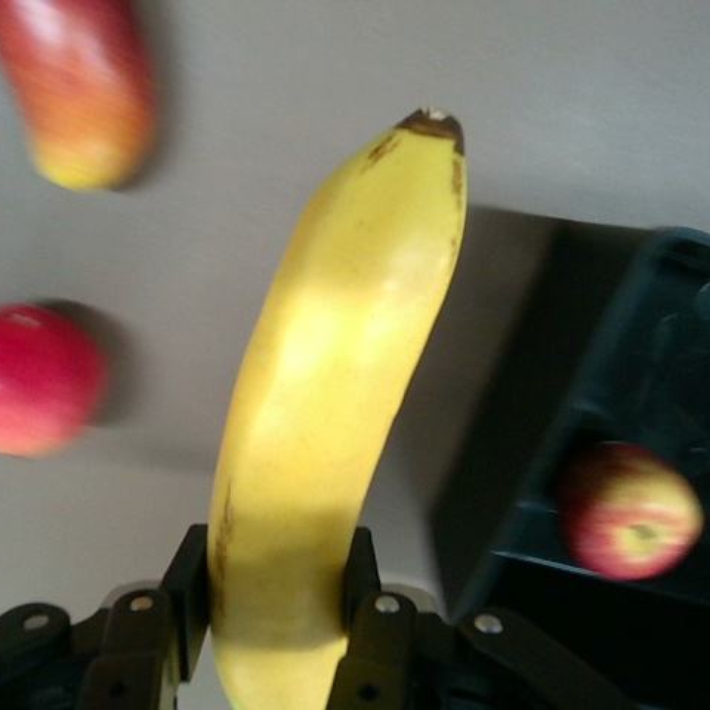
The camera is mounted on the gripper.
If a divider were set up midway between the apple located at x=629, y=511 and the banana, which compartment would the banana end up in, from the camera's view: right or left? left
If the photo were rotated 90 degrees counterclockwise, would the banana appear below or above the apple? below
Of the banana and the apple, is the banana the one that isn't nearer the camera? no
